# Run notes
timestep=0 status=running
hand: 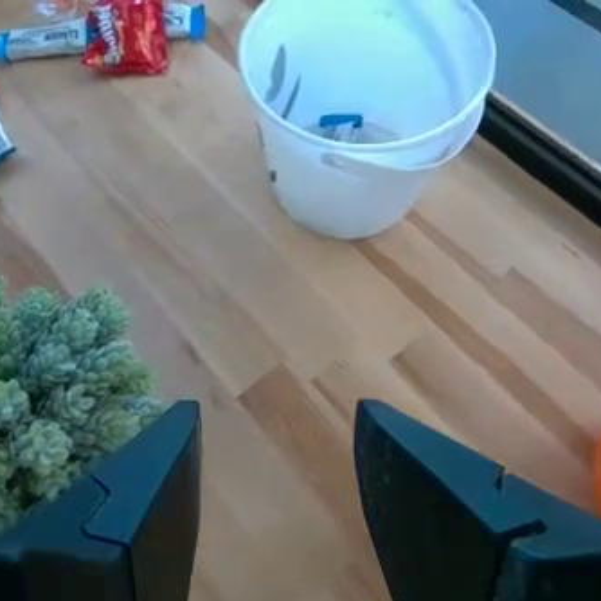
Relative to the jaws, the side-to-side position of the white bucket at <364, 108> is nine centimetres right.
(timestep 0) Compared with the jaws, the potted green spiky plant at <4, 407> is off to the left.
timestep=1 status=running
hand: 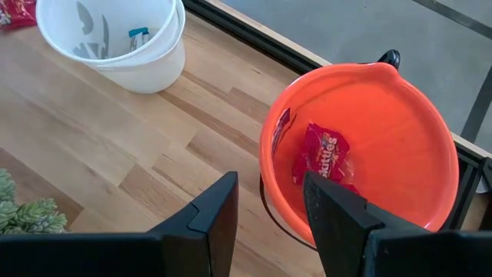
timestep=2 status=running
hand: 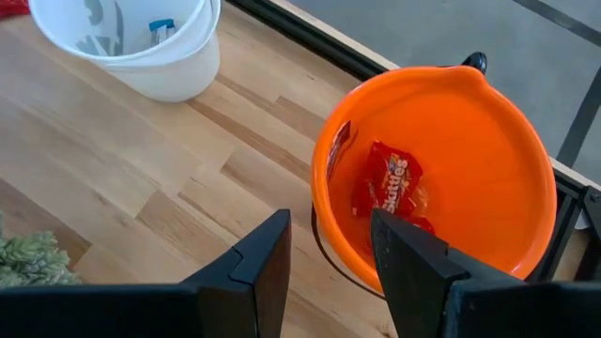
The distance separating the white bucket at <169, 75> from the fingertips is twenty-four centimetres.
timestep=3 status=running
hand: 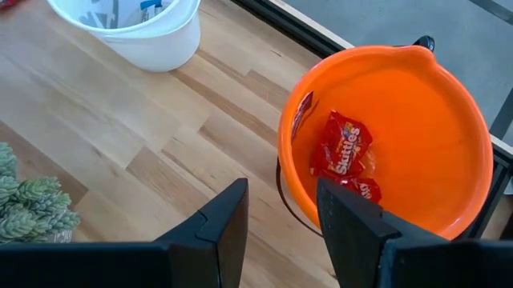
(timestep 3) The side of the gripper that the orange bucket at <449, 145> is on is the right.
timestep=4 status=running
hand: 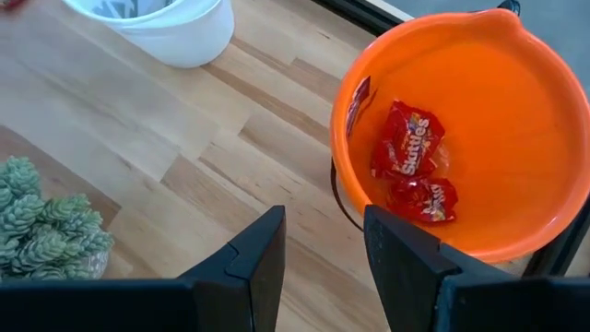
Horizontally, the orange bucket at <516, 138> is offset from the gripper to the right.
